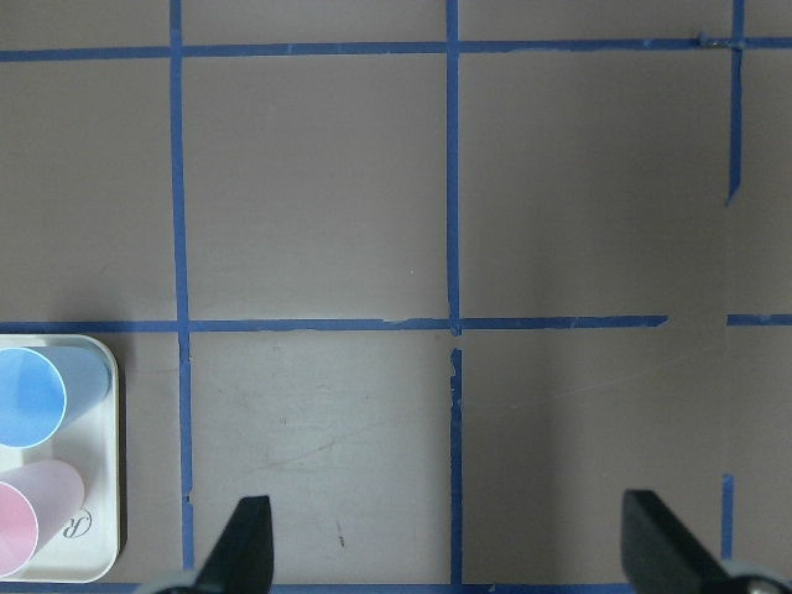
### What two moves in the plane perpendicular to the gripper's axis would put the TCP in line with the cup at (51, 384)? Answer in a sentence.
In the tool frame, pointing the fingers straight at the cup at (51, 384) calls for a shift of 29.6 centimetres to the left and 4.5 centimetres down.

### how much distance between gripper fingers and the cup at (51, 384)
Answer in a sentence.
The cup at (51, 384) is located 42.2 centimetres from the end effector's fingertips.

